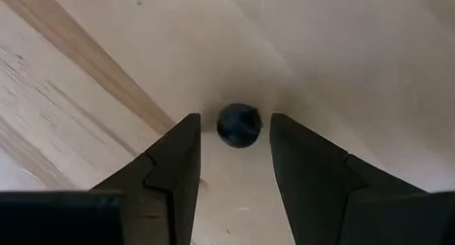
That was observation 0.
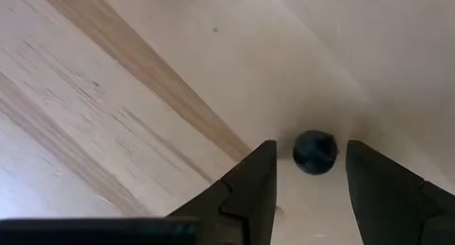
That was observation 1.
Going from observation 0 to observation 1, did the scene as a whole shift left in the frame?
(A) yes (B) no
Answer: (B) no
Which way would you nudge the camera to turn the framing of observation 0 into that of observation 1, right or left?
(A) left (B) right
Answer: (A) left
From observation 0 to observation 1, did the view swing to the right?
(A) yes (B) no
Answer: (B) no
